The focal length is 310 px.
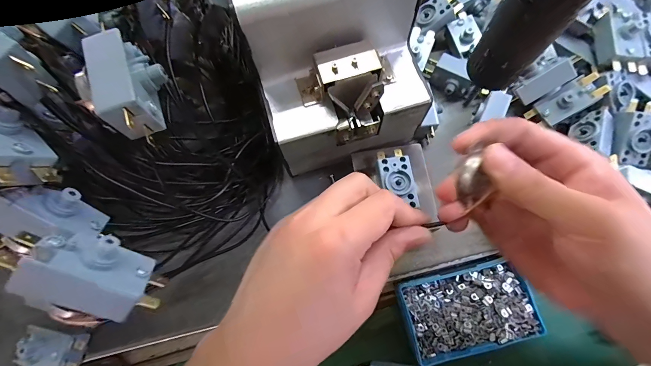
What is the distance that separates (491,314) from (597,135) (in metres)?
0.19

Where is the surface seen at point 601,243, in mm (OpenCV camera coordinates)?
(125, 27, 139)

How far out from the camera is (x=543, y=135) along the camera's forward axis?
16.8 centimetres

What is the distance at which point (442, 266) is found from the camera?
28.4 cm

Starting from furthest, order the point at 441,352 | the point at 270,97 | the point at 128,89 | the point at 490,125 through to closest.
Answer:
the point at 441,352, the point at 270,97, the point at 490,125, the point at 128,89

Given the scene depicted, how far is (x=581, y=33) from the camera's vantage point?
30.6cm

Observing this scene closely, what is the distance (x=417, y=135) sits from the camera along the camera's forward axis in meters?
0.31

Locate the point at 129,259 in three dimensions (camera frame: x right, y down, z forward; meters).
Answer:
(-0.098, 0.038, 0.153)

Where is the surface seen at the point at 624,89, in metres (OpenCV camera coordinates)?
(0.277, -0.087, 0.284)

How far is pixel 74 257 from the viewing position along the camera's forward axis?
5.51 inches

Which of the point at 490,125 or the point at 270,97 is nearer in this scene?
the point at 490,125

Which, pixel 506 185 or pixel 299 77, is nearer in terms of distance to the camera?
pixel 506 185

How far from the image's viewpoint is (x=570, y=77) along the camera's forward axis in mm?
281

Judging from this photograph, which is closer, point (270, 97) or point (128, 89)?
point (128, 89)

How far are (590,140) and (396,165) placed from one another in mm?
182

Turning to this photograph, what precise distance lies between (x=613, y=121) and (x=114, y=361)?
51.6 centimetres

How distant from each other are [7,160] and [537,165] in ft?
0.87

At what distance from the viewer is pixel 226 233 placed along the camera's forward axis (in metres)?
0.29

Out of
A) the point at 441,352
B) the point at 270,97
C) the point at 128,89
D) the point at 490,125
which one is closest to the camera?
the point at 128,89

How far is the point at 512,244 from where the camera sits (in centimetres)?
19.6

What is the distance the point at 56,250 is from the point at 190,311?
6.12 inches

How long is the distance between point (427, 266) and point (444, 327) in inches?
2.34

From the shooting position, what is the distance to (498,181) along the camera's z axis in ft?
0.52
